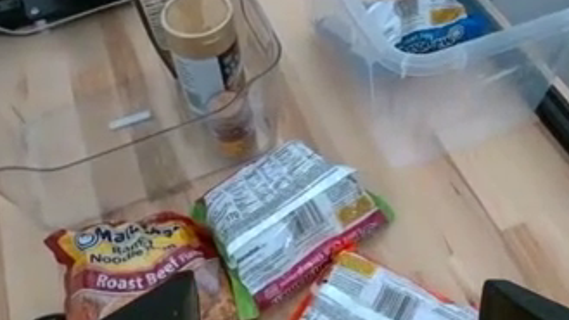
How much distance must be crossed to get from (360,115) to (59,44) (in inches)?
13.50

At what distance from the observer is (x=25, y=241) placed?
1.586ft

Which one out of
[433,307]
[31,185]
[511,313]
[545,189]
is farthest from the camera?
[545,189]

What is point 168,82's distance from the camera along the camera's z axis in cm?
58.5

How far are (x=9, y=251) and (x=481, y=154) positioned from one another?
16.58 inches

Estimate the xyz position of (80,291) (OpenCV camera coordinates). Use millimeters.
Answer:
(-147, 95, 399)

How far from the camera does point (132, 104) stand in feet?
1.871

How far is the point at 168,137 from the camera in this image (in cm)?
45.1

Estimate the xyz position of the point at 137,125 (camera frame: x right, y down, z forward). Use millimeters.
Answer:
(-143, -33, 553)

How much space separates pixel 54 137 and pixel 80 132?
0.025 meters

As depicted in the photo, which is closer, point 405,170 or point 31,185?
point 31,185

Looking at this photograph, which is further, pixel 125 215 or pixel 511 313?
pixel 125 215

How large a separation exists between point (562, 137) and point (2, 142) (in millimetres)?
521

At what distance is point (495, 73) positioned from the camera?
0.423 metres

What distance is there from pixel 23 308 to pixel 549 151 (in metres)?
0.467

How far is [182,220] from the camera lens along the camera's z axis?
445 millimetres

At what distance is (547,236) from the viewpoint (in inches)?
17.72

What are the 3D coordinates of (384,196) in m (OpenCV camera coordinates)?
(0.087, 0.032, 0.485)

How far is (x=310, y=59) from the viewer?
589 millimetres

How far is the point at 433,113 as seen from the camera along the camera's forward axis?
444 mm

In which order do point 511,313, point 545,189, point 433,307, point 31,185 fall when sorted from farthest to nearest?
point 545,189 → point 31,185 → point 433,307 → point 511,313

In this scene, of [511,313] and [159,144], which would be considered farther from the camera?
[159,144]

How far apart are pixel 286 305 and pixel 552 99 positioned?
306 millimetres
